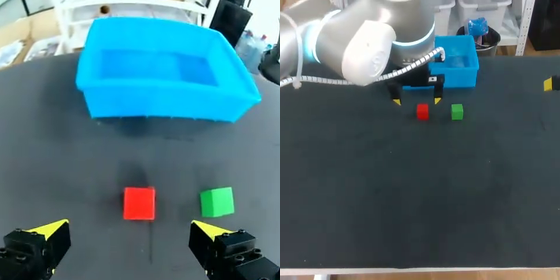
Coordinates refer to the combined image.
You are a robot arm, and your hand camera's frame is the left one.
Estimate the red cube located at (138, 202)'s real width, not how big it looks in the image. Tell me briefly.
Somewhere near 1.2 inches.
